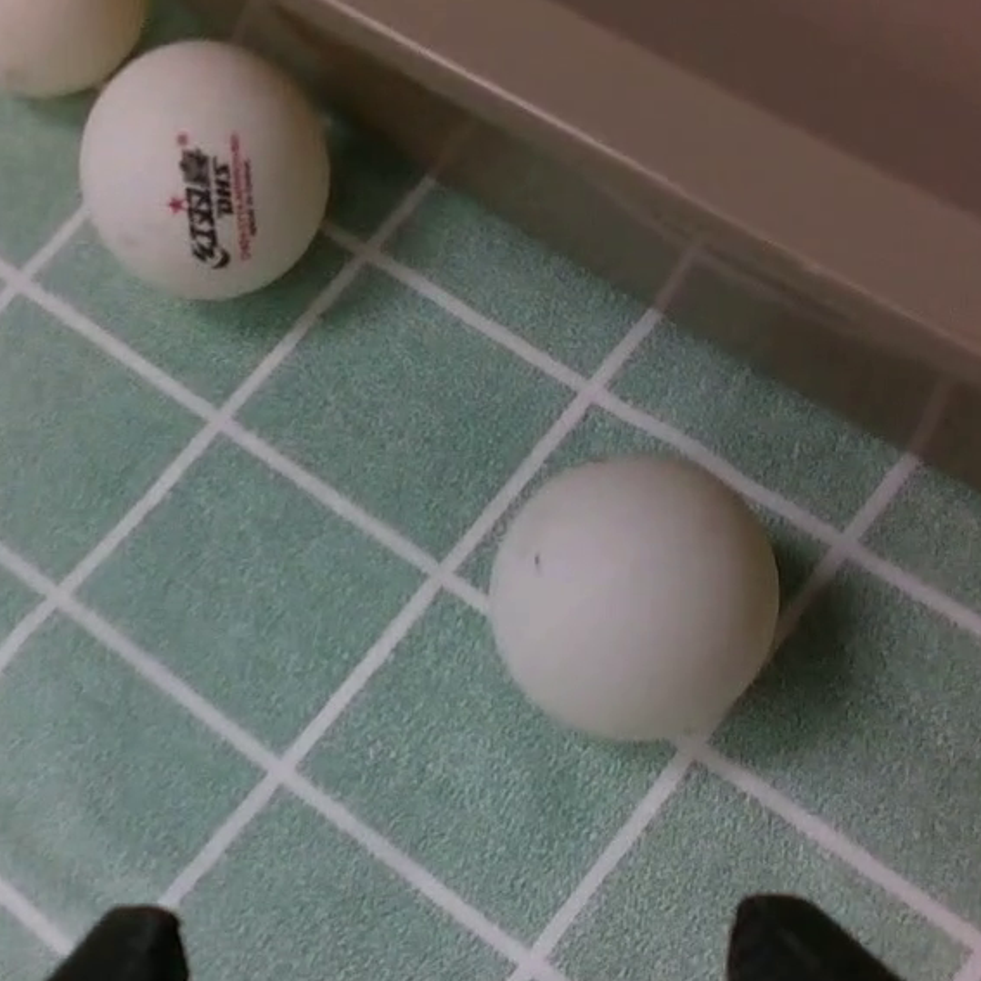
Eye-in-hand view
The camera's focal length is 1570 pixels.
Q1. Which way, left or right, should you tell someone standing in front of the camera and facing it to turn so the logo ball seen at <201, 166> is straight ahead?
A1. Right.

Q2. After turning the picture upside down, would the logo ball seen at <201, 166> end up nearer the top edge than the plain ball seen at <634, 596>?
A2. No.

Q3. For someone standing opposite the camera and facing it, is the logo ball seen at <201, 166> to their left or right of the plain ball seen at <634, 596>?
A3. Right.

